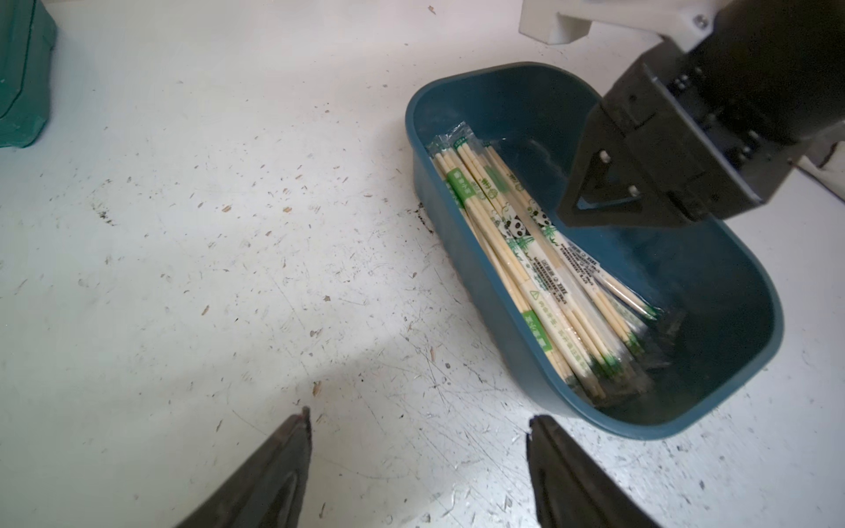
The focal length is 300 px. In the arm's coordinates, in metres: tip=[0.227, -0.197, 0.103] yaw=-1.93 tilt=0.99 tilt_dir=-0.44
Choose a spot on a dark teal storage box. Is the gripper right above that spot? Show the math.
Dark teal storage box: at (691, 268)
Where the gripper would land: (402, 435)
Offset right in the picture ≈ 0.203 m
Offset up in the picture ≈ 0.099 m
Picture right, in the arm's axes = (cos(yaw), sin(yaw)) = (cos(-1.93), sin(-1.93)) = (-0.352, -0.936)
Picture up, in the arm's axes = (-sin(yaw), cos(yaw)) = (0.936, -0.352)
Move = offset right * picture right + offset up * picture up = 0.203 * (-0.352, -0.936) + 0.099 * (0.936, -0.352) = (0.021, -0.225) m
Target = tip + move = (0.227, -0.197) + (0.021, -0.225) = (0.248, -0.422) m
Length of the move = sqrt(0.021^2 + (-0.225)^2) = 0.226 m
Lined up (within 0.02 m)? 0.226 >= 0.02, so no
